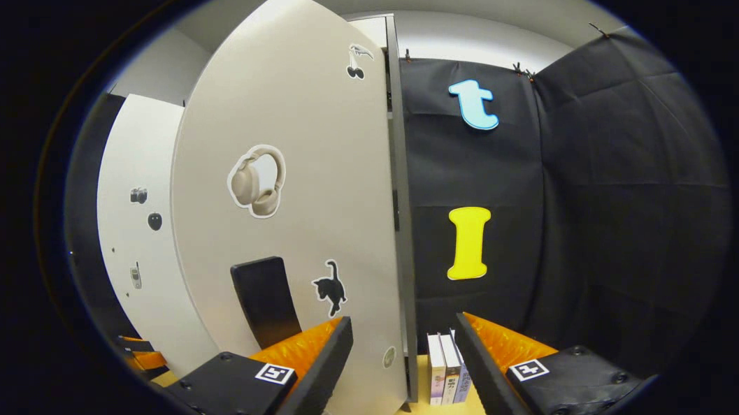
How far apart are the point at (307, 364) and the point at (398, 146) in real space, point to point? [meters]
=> roughly 0.283m
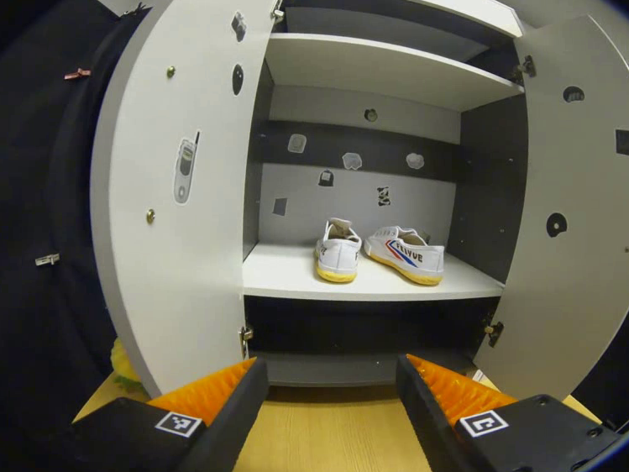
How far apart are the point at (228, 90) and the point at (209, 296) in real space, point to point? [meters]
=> roughly 0.231m
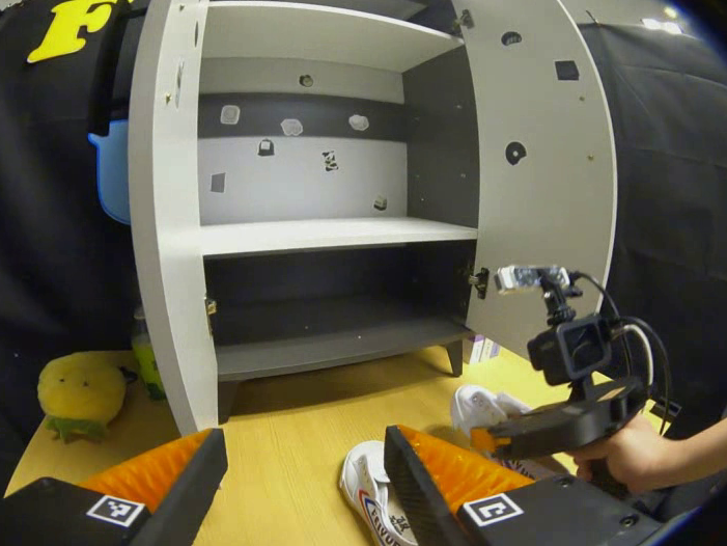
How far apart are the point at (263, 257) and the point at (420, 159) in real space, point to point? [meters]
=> roughly 0.434m
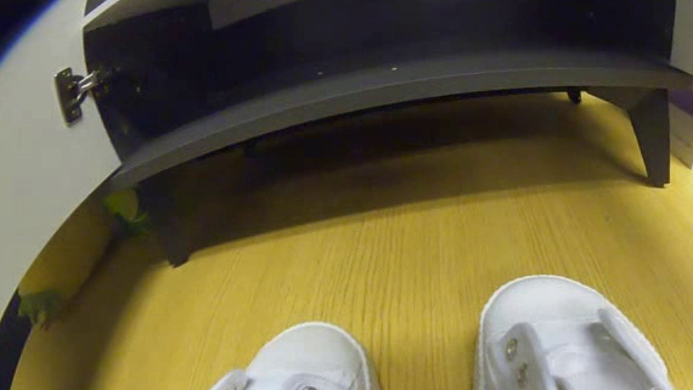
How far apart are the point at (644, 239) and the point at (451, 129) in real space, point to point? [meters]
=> roughly 0.295m
